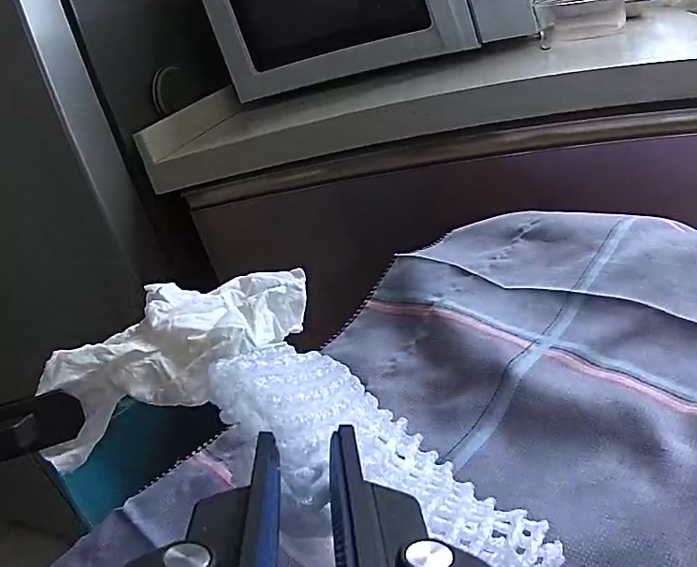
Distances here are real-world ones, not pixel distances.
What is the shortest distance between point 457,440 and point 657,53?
0.475 m

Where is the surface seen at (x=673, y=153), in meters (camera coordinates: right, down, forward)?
(0.329, -0.132, 0.504)

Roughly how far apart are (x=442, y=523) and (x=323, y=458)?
0.107 feet

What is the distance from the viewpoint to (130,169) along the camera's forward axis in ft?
2.222

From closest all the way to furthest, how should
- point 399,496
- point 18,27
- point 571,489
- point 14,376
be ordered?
point 399,496 → point 571,489 → point 18,27 → point 14,376

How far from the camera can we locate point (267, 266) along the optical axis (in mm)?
717

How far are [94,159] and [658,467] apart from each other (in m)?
0.639

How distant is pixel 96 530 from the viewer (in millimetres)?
252

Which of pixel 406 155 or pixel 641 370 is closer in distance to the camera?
pixel 641 370

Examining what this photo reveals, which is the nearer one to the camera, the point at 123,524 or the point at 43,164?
the point at 123,524

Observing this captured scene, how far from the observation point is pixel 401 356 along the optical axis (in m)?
0.317

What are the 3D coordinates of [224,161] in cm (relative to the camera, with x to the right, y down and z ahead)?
(-14.4, -14.4, 65.3)

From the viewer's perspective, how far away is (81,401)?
189 mm

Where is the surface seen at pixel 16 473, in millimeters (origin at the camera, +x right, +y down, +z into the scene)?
(-757, 435, 1107)

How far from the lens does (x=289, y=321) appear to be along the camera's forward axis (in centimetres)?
21.7

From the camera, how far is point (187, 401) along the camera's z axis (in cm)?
20.5

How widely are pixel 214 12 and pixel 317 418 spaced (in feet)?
2.576

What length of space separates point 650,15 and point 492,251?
667mm

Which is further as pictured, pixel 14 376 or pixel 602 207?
pixel 14 376

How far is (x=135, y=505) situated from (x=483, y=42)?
712mm

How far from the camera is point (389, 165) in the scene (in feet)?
1.974

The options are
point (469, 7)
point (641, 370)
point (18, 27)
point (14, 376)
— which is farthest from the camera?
point (14, 376)

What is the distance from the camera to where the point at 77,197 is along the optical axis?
629mm
